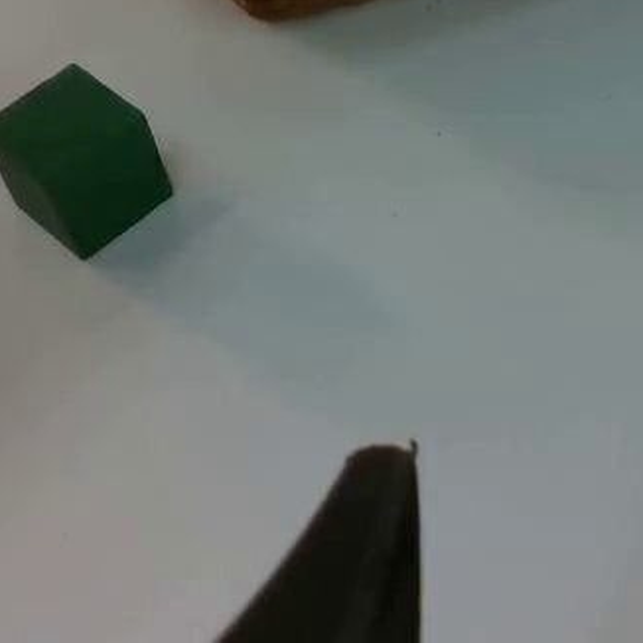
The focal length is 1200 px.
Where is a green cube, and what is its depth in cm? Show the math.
Pixel: (71, 148)
Opposite edges: (33, 89), (127, 230)
Size in pixels = √((127 − 33)² + (230 − 89)²) = 169 px
Physical size ≈ 6.9 cm
Distance from the camera = focal length × physical size / size in pixels = 1200 × 6.9 / 169 = 49.0 cm
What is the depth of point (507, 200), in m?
0.511
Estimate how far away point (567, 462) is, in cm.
43.0
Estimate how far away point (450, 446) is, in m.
0.436
